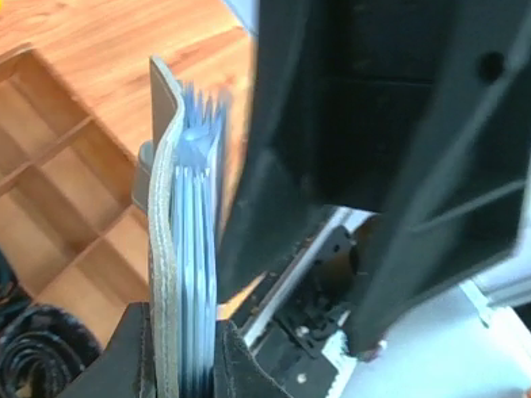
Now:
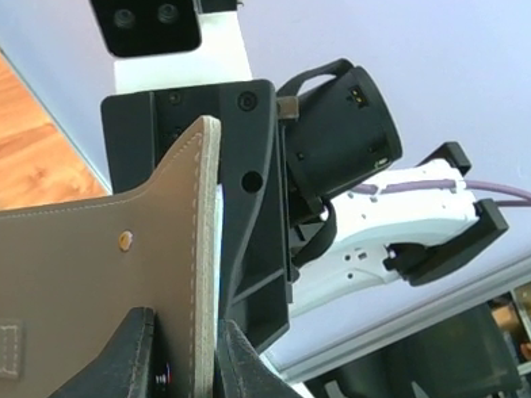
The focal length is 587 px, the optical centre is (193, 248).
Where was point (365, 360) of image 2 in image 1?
out of view
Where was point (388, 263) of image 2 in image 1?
out of view
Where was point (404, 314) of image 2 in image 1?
out of view
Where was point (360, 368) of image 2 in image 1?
out of view
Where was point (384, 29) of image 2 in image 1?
out of view
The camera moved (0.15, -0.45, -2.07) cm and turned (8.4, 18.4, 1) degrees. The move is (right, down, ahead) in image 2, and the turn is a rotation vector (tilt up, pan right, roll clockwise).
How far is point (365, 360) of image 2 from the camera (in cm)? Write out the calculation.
Same point in image 1: out of view, so can't triangulate
Depth ≈ 260.3 cm
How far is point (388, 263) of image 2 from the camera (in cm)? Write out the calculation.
Same point in image 1: out of view, so can't triangulate
Depth ≈ 55.9 cm
